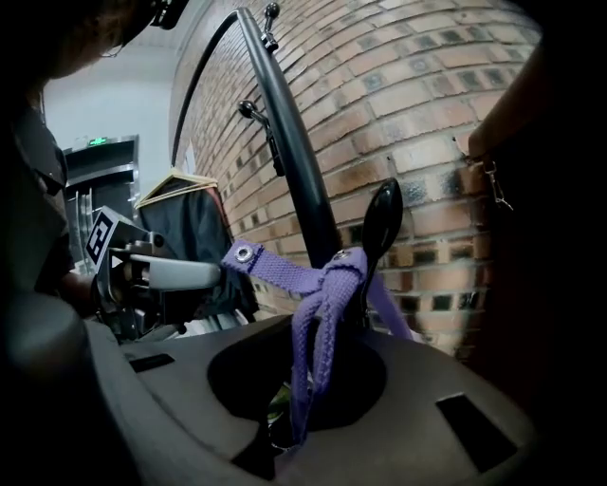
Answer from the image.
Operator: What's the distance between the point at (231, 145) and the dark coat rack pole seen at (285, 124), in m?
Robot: 0.620 m
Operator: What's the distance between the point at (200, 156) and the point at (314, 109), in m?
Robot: 0.890 m
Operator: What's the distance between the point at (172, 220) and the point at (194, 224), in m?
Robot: 0.122 m
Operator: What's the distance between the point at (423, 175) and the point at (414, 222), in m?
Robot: 0.091 m
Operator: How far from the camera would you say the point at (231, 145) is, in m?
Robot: 0.511 m
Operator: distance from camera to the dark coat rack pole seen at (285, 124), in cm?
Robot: 8.3 cm
